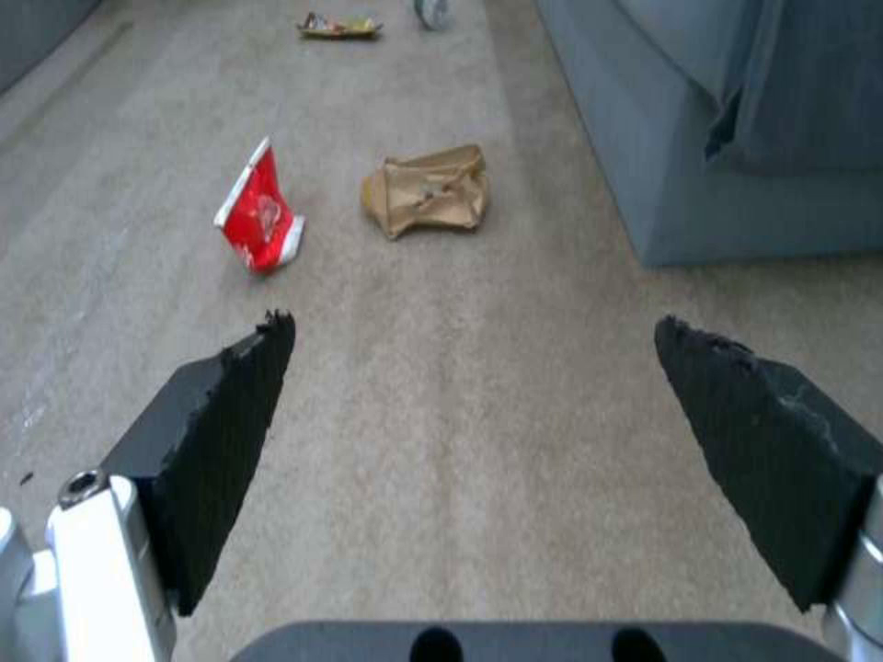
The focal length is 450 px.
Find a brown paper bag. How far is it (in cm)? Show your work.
Location: (437, 189)
Endpoints: (362, 202), (487, 184)
Size in the image = sqrt((487 - 362)^2 + (202 - 184)^2) = 126 px
Actual size: about 17.1 cm
Depth = focal length * actual size / size in the image = 450 * 17.1 / 126 = 61.1 cm
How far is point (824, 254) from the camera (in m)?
0.522
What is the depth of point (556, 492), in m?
0.395
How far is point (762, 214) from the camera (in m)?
0.485
